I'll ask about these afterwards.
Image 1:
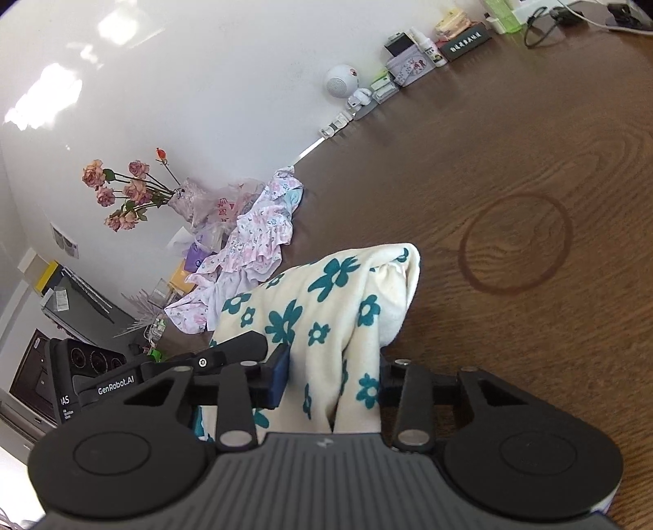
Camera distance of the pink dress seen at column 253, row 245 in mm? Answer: approx. 493 millimetres
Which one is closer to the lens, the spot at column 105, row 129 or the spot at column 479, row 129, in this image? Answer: the spot at column 479, row 129
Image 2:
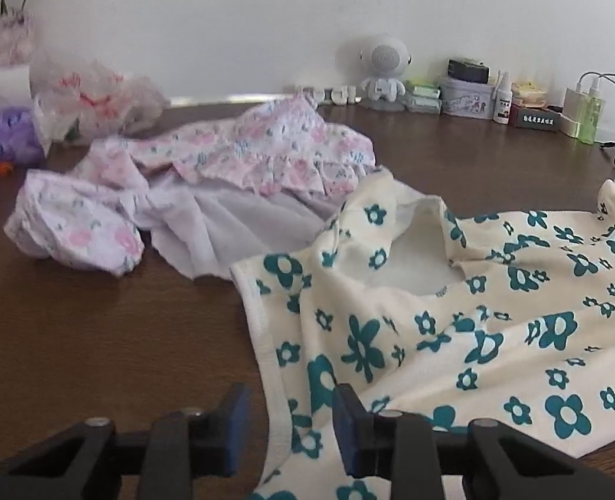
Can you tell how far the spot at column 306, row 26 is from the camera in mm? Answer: approx. 713 millimetres
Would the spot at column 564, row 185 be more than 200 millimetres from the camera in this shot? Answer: yes
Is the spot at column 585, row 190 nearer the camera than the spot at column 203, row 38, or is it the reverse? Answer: the spot at column 585, row 190
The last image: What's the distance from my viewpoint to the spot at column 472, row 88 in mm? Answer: approx. 703 millimetres
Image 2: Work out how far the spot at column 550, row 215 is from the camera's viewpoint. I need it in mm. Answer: approx. 375 millimetres
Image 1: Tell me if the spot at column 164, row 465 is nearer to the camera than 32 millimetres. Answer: no
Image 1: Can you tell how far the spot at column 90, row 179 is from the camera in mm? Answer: approx. 680 millimetres
